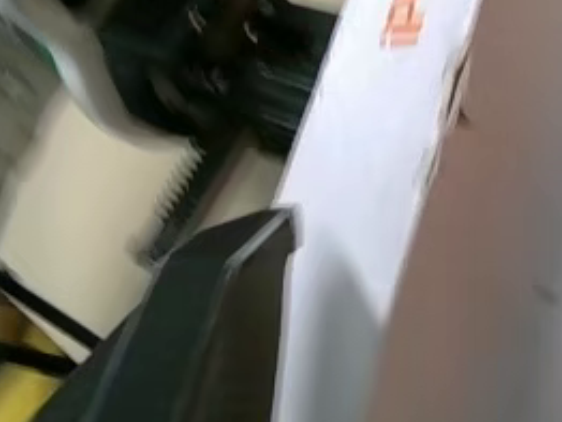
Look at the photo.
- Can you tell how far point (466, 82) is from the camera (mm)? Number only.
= 124
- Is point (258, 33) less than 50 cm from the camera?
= yes
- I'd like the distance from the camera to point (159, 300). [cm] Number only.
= 7.4
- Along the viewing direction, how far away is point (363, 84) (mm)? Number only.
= 136
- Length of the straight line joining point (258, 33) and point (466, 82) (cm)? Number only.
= 11.3
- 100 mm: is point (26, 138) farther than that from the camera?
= yes
